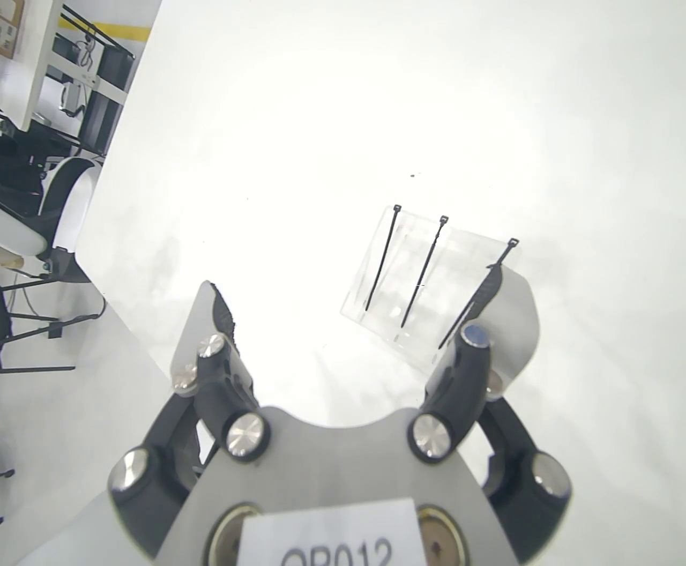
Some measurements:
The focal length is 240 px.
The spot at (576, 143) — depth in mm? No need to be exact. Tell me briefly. It's 163 millimetres away.
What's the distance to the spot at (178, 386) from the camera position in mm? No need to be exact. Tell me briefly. Its depth is about 75 millimetres.
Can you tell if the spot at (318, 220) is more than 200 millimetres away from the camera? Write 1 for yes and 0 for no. 1
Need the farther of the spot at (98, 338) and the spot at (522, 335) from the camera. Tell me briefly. The spot at (98, 338) is the more distant one.
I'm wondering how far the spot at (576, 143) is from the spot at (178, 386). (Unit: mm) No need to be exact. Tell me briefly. It comes to 255 millimetres.
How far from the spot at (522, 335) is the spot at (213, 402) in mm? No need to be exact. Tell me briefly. Just about 99 millimetres.
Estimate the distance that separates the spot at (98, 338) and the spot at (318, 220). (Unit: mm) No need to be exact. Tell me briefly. Roughly 2324 millimetres.
